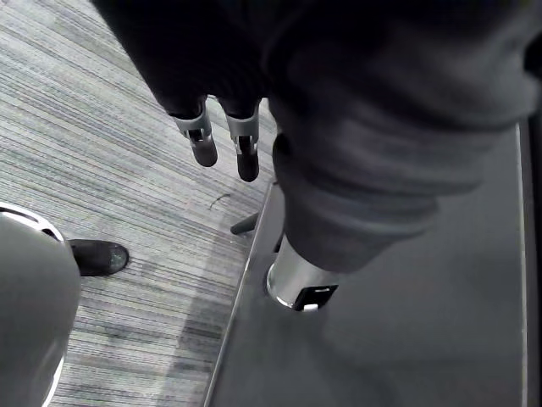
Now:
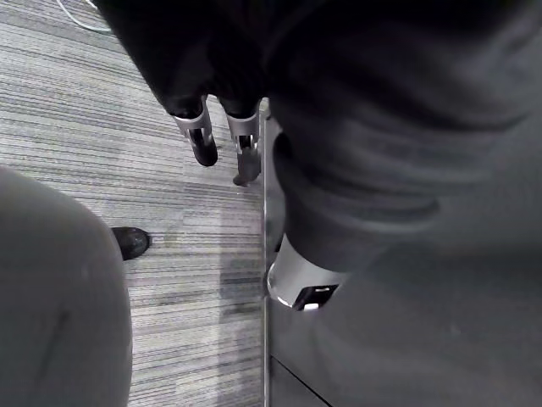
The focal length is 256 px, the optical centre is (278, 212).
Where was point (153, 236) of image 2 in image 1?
[133, 261]
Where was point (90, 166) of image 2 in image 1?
[100, 180]
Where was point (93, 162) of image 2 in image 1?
[105, 177]
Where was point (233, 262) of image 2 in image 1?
[204, 311]
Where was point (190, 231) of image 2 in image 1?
[171, 266]
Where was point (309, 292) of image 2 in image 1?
on the gripper
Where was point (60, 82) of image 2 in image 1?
[105, 103]
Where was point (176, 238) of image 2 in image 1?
[155, 270]
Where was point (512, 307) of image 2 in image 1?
out of view
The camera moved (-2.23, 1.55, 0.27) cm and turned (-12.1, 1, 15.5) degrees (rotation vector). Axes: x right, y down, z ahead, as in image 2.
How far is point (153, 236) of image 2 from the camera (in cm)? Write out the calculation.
Match in image 1: (133, 261)
Lens distortion: small
Without the rotation = (133, 261) rotated by (12.1, -1, -15.5) degrees = (143, 244)
Parallax in x = 143 - 153 = -10 px
Pixels from centre = 143 - 278 = -135 px
Depth = (focal length * move right - pixels from centre * move ahead) / parallax = (256 * (-2.23) - (-135) * 0.27) / (-10) = (-570.88 - (-36.45)) / (-10) = -534.43 / (-10) = 53.4 cm
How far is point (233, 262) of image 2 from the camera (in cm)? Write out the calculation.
Match in image 1: (204, 311)
Lens distortion: small
Without the rotation = (204, 311) rotated by (12.1, -1, -15.5) degrees = (224, 269)
Parallax in x = 224 - 233 = -9 px, too small to triangulate
Depth ≈ 61.4 cm
